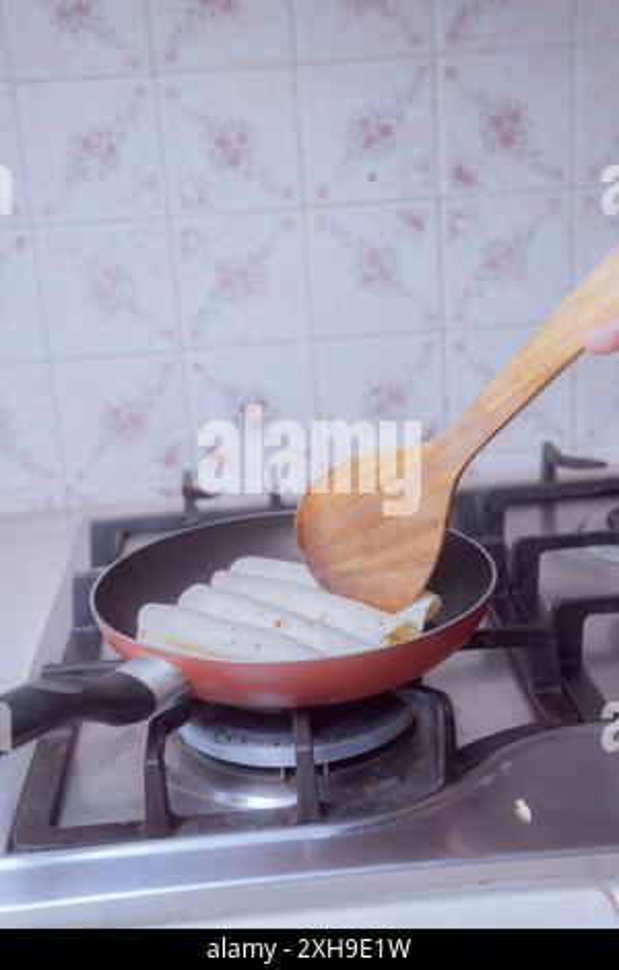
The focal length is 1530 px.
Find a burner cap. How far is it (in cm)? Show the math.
Pixel: (281, 737)
Opposite edges: (184, 741), (413, 723)
Span in the image = √((413 − 184)² + (741 − 723)²) = 230 px
Real span ≈ 11.3 cm
Distance from the camera = focal length × real span ÷ span in the image = 1530 × 11.3 ÷ 230 = 75.2 cm
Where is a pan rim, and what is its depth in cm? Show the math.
Pixel: (300, 661)
Opposite edges: (93, 607), (490, 599)
Span in the image = √((490 − 93)² + (607 − 599)²) = 397 px
Real span ≈ 20.2 cm
Distance from the camera = focal length × real span ÷ span in the image = 1530 × 20.2 ÷ 397 = 77.8 cm
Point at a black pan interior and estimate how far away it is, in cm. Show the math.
Pixel: (258, 537)
Opposite edges: (98, 583), (490, 562)
Span in the image = √((490 − 98)² + (583 − 562)²) = 393 px
Real span ≈ 23.5 cm
Distance from the camera = focal length × real span ÷ span in the image = 1530 × 23.5 ÷ 393 = 91.5 cm
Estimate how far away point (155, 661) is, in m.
0.73
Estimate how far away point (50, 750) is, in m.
0.76
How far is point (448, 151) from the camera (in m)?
1.04
